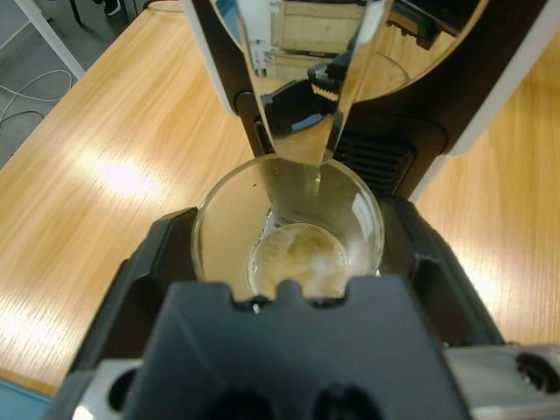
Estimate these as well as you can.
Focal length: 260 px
distance camera pixel (213, 44)
Give it in mm. Answer in JSON.
Answer:
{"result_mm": 88}
Say the depth of pixel (405, 171). Give it in mm. Answer in JSON.
Answer:
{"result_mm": 111}
Calculate the distance from pixel (213, 44) to pixel (140, 207). Give it in mm. Answer in JSON.
Answer:
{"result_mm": 192}
How far from the camera would you say pixel (517, 266) is in mm? Answer in JSON.
Answer:
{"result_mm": 186}
In this picture, how far from the camera is pixel (73, 246) in mm? Answer in JSON.
Answer:
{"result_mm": 229}
